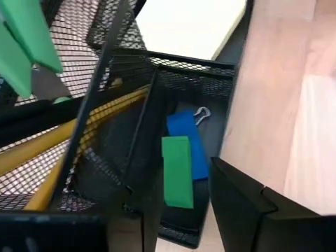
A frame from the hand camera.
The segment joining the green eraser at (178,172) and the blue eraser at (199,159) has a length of 18 mm.
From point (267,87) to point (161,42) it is 92 mm.
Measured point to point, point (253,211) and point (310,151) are 125 mm apart.
